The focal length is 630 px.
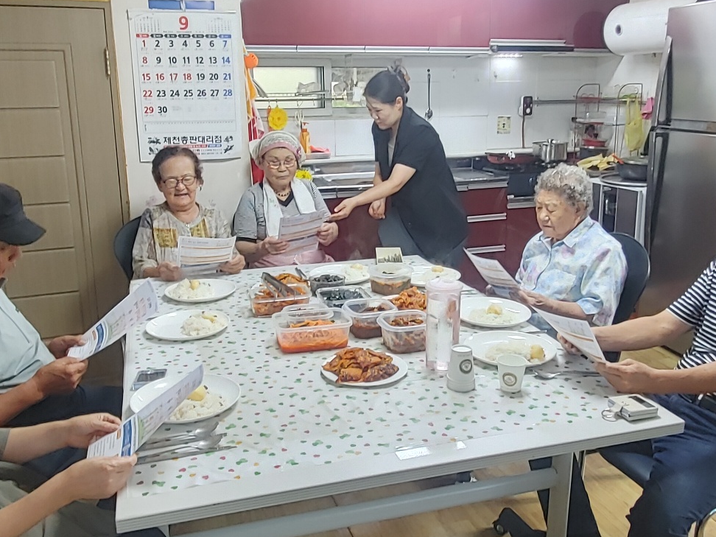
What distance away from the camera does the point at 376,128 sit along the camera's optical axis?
280cm

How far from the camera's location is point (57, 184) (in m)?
2.55

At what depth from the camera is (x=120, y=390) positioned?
6.23 ft

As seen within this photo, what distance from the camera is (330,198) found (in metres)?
3.38

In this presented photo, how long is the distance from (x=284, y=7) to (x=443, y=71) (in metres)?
1.15

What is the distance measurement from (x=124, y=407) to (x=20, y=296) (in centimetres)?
169

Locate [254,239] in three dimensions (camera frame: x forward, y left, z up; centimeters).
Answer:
(243, 40, 11)

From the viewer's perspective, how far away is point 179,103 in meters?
2.62

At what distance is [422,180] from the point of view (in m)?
2.68

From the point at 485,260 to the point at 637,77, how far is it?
2.94 m

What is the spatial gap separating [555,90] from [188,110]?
2.63 m

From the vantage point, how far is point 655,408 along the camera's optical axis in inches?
46.5

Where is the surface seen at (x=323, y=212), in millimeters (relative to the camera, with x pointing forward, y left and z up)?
(2435, 133, 216)

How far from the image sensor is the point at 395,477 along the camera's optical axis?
1014 mm

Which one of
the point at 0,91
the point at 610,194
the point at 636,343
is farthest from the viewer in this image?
the point at 610,194

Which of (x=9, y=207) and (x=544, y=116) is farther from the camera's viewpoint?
(x=544, y=116)

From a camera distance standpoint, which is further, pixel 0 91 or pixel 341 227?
pixel 341 227

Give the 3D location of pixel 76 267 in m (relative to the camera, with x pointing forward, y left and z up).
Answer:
(2.65, 1.18, 0.01)

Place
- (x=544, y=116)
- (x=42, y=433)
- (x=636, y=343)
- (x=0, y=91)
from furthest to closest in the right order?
(x=544, y=116), (x=0, y=91), (x=636, y=343), (x=42, y=433)

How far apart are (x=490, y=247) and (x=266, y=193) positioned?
175cm

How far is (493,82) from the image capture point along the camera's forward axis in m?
4.09

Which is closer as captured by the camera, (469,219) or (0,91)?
(0,91)

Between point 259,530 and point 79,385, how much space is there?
2.93 ft
